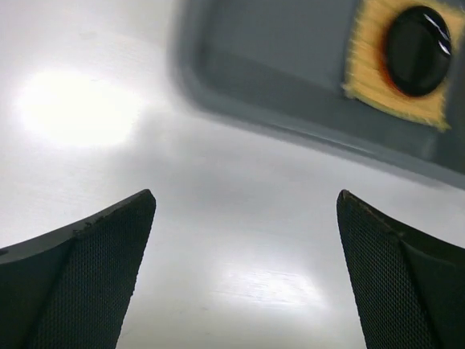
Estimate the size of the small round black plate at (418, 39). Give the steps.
Actual size ~ 14.6 cm
Opposite edges: (418, 6), (418, 96)
Size in the image = 96 - 6 = 90 px
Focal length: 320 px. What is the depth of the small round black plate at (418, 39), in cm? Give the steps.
Distance from the camera = focal length * actual size / size in the image = 320 * 14.6 / 90 = 51.9 cm
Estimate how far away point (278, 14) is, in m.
0.461
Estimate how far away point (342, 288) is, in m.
0.541
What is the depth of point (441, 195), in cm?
60.3
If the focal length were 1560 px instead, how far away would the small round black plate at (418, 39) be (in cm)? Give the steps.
Distance from the camera = focal length * actual size / size in the image = 1560 * 14.6 / 90 = 253.1 cm
